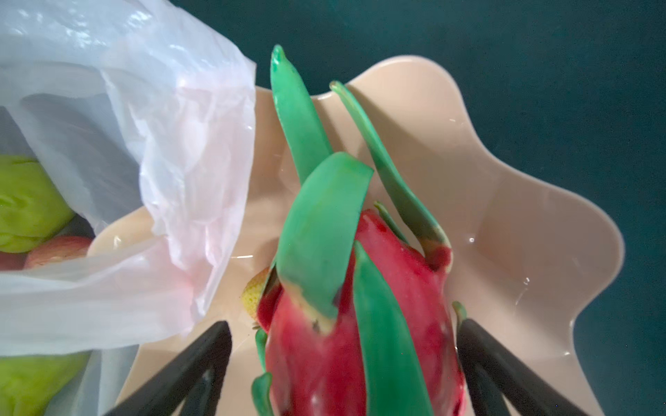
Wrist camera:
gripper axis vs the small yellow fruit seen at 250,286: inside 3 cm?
no
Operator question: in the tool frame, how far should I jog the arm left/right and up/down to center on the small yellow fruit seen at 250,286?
left: 5.5 cm and down: 2.7 cm
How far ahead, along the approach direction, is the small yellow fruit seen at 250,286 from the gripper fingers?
approx. 5.2 cm
